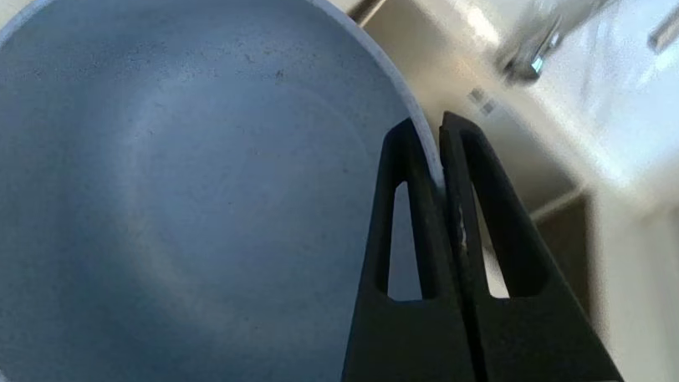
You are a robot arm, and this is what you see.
Relative to the camera, the surface at (67, 332) sits at a depth of 166mm.
The range from the camera to the blue-grey bowl at pixel (153, 204) is 191mm.
The segment joining the blue-grey bowl at pixel (153, 204) and the surface at (137, 323) has a length of 39mm.
The 3D distance between the surface at (4, 140) and the surface at (207, 140) comes to 56mm.
Relative to the camera, the surface at (207, 140) sits at a depth of 186mm.
The surface at (633, 97) lies at a distance from the surface at (67, 332) of about 976mm.
Taking depth into account, the surface at (597, 162) and the surface at (216, 278) are 978mm apart.
Between the surface at (4, 140) and the surface at (597, 162), the one more in the foreground is the surface at (4, 140).
